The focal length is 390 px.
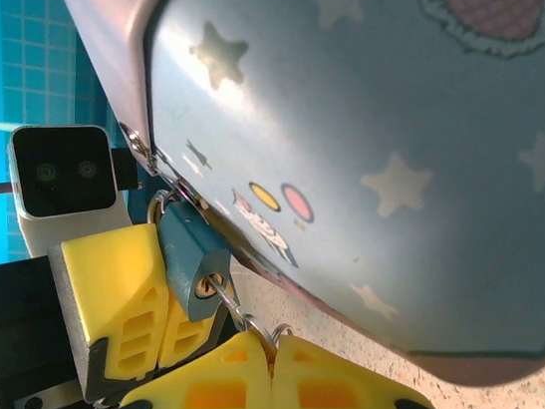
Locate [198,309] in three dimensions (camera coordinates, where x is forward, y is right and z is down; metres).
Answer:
(0.110, -0.021, 0.030)

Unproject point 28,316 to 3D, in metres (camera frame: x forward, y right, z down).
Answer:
(0.154, -0.099, 0.045)

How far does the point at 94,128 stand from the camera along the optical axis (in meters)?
0.188

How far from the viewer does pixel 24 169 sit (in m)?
0.171

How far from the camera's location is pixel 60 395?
0.152m

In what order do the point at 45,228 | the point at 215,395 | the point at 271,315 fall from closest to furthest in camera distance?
the point at 215,395 < the point at 45,228 < the point at 271,315

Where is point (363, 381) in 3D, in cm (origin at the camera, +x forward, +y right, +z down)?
(6.9, 1.6, 3.2)

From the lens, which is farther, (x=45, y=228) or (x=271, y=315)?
(x=271, y=315)

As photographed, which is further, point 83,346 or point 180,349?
point 180,349

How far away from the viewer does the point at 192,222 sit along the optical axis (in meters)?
0.104

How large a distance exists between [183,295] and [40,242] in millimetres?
113

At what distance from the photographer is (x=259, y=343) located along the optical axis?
84 millimetres

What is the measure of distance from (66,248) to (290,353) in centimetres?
8.2

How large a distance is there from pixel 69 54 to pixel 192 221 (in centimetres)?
68.0

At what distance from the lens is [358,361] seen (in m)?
0.244

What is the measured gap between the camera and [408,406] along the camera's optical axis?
0.061 meters

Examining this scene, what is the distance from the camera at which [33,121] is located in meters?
0.657

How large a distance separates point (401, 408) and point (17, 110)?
763 millimetres

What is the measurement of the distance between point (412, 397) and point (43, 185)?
0.175 metres

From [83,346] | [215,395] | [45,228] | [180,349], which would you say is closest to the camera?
[215,395]

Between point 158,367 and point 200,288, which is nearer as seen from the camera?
point 200,288

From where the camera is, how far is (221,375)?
0.071 meters

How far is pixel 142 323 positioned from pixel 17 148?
0.106m
